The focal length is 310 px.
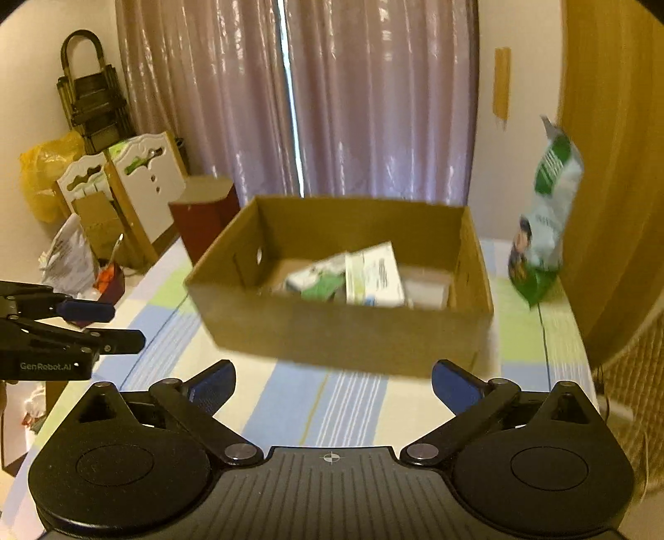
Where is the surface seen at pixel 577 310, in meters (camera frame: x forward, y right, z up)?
(0.616, 0.634, -0.061)

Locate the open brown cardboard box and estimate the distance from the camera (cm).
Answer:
(345, 332), 31.9 cm

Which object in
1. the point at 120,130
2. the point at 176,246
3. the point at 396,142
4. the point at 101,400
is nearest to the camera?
the point at 101,400

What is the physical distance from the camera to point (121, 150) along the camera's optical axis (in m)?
0.861

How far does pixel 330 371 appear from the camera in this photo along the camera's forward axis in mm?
379

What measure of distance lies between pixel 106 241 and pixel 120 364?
89.2 centimetres

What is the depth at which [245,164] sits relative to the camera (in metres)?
1.475

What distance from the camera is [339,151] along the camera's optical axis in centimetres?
135.4

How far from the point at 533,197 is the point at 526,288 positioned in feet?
0.459

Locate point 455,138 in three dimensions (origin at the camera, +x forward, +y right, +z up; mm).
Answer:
(1145, 525, 633)

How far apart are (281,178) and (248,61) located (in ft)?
2.104

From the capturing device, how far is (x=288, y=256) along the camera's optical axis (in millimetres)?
546

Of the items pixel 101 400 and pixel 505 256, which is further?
pixel 505 256

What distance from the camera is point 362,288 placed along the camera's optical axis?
39.8 centimetres

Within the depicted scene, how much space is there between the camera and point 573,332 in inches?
14.57

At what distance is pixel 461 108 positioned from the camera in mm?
1040

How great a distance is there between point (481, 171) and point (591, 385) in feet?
3.104

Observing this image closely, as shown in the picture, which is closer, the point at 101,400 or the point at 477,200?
the point at 101,400
